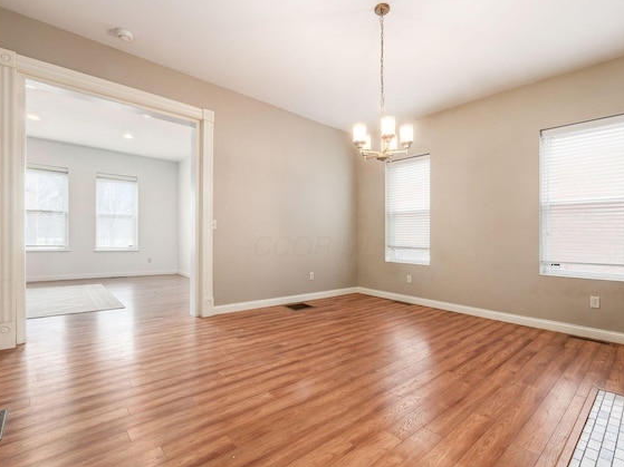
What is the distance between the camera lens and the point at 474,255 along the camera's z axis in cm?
412

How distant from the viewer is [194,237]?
4.04m

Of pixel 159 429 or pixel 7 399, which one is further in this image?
pixel 7 399

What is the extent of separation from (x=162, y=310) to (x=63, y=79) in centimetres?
284

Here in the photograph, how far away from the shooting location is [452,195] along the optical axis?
14.4 feet

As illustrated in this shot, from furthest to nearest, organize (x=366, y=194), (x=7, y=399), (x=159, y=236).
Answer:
(x=159, y=236) → (x=366, y=194) → (x=7, y=399)

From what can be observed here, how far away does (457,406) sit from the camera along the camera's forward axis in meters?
1.85

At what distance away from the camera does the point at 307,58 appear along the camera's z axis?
347cm

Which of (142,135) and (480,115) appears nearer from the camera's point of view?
(480,115)

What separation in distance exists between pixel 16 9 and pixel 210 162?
6.65 ft

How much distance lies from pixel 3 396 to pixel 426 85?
480cm

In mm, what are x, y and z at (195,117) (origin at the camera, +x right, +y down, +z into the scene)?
(-1421, -1421, 3970)

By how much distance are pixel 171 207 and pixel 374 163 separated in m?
5.79

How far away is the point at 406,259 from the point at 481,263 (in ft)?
4.05

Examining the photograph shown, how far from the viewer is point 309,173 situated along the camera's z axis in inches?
205

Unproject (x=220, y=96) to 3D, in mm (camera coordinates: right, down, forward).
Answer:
(-1183, -1779, 4196)

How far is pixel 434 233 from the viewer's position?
15.0 ft

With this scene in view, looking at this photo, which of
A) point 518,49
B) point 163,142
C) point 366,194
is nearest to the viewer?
point 518,49

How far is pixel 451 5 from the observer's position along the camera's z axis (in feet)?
8.51

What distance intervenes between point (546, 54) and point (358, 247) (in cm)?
371

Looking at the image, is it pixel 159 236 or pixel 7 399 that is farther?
pixel 159 236

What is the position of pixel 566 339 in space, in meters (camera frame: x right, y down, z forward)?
(2.65, 1.10, 3.11)

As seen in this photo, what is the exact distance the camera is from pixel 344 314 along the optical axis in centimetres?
413
